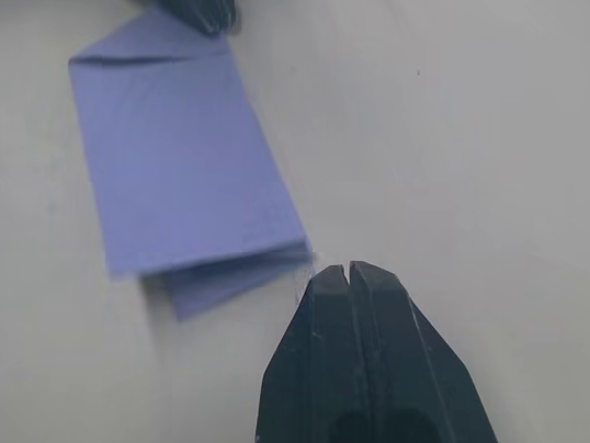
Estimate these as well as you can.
(1) From where this photo was taken, how far away is pixel (201,274)? (Unit: centimetres) Leave out the unit.
Solution: 10.5
(2) Estimate the true distance between pixel (177,36) and pixel (351,343). (Unit: centimetres) Leave out the unit.
Solution: 12.1
(3) I'm checking: pixel (65,106) further than 8 cm from the camera?
Solution: Yes
